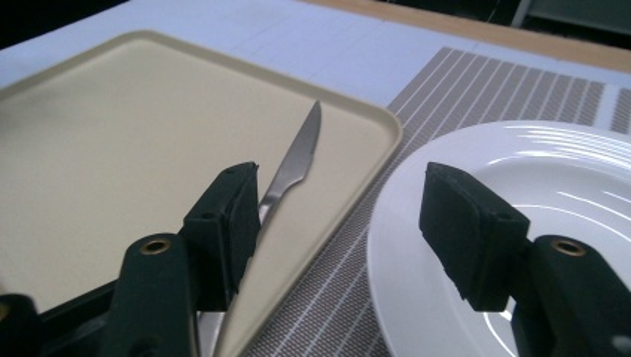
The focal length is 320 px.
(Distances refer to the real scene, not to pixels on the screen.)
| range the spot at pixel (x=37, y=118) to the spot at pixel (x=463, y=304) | 39.7 cm |
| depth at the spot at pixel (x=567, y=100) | 28.0 cm |
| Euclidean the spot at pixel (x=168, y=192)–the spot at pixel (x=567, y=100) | 34.0 cm |
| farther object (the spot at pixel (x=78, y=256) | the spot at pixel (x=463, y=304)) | the spot at pixel (x=78, y=256) |
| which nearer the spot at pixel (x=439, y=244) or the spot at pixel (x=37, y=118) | the spot at pixel (x=439, y=244) |
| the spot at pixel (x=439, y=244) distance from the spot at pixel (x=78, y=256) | 22.0 cm |
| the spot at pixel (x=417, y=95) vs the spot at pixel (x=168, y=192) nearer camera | the spot at pixel (x=168, y=192) |
